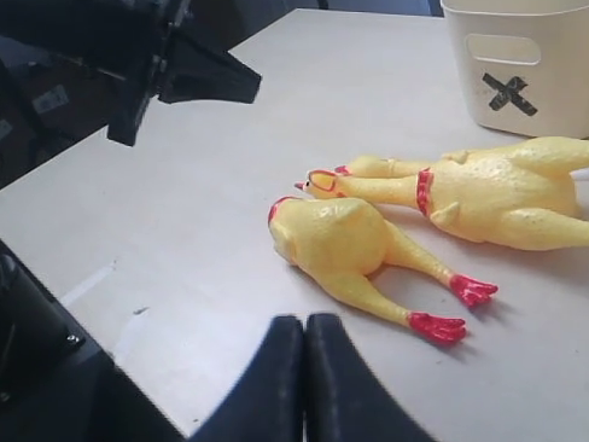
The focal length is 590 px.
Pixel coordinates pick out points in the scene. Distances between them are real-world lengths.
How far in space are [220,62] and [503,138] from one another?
14.75 inches

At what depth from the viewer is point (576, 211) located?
1.573 ft

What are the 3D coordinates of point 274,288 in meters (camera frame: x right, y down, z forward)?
(-0.019, 0.064, 0.572)

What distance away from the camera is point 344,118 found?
31.04 inches

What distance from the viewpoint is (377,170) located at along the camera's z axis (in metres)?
0.609

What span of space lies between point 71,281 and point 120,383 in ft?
0.620

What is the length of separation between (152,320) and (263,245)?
133 millimetres

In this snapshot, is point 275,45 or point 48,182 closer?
point 48,182

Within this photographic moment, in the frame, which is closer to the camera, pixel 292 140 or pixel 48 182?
pixel 292 140

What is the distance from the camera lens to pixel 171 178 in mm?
811

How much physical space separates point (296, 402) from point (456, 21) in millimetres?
571

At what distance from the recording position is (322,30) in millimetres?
1072

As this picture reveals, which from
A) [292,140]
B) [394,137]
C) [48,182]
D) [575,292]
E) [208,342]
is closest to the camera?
[575,292]

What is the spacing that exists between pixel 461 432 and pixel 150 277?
37.3 centimetres

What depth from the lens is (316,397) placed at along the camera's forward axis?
9.0 cm

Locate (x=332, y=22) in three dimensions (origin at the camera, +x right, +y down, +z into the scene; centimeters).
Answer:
(7.0, -36.8, 108.9)

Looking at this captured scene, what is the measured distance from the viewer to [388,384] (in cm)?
45.1

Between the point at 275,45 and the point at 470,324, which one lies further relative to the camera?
the point at 275,45

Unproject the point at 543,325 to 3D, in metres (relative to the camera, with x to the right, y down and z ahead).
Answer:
(0.186, 0.078, 0.447)

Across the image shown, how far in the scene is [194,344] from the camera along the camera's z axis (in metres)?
0.548

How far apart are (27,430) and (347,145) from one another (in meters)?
0.453

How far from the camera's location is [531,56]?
0.585 meters

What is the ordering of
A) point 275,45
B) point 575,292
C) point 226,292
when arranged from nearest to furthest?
point 575,292, point 226,292, point 275,45
